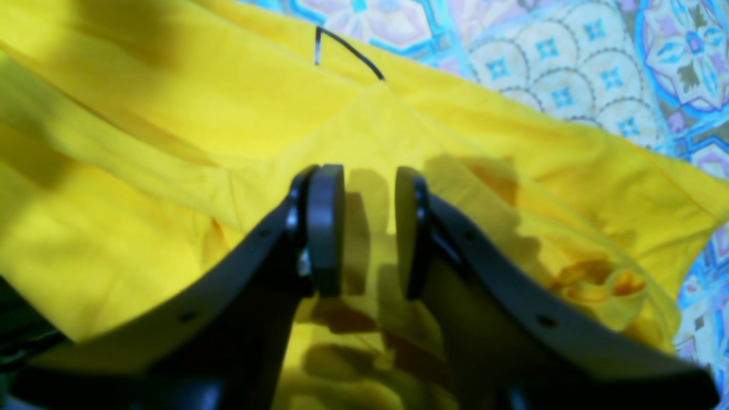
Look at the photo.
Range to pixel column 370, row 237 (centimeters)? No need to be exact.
15 cm.
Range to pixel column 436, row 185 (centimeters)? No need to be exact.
15 cm.
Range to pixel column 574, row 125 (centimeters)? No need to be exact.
16 cm.
